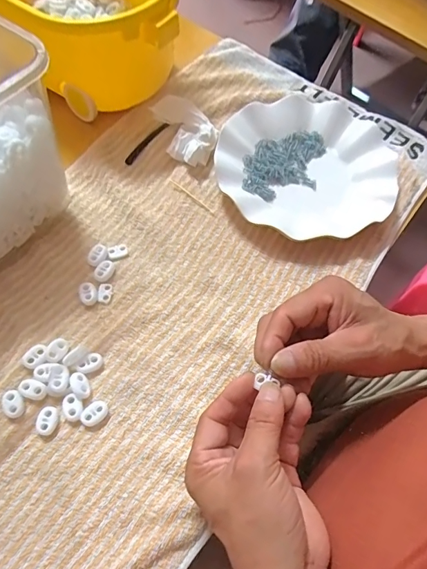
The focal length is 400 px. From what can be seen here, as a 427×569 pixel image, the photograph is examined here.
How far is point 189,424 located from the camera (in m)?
0.311

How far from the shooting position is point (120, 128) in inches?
18.62

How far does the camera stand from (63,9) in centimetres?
51.5

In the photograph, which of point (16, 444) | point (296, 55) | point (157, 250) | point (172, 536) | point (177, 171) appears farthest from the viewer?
point (296, 55)

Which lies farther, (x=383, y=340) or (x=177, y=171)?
(x=177, y=171)

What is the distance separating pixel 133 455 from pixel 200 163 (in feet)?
0.988

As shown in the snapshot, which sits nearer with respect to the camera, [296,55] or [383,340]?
[383,340]

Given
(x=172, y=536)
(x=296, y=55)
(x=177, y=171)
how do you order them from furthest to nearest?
(x=296, y=55)
(x=177, y=171)
(x=172, y=536)

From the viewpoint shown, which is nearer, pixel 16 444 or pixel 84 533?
pixel 84 533

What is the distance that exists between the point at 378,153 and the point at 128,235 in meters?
0.276

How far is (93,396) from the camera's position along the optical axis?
32.2 centimetres

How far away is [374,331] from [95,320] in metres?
0.232

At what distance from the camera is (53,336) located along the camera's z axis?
34.9cm

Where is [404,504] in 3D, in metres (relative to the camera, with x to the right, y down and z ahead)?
(0.116, 0.133, 0.221)

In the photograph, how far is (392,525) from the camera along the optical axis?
0.215 m

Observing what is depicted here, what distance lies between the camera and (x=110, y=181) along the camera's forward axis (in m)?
0.430

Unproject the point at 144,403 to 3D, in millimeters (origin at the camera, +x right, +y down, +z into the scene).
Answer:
(-56, 100, 320)

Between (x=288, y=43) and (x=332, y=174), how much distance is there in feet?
2.804

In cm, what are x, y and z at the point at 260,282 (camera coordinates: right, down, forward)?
(4.5, 0.1, 38.2)

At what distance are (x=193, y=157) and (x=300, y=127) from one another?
12.9cm

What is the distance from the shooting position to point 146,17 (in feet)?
1.356

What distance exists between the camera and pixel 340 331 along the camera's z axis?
0.276 m
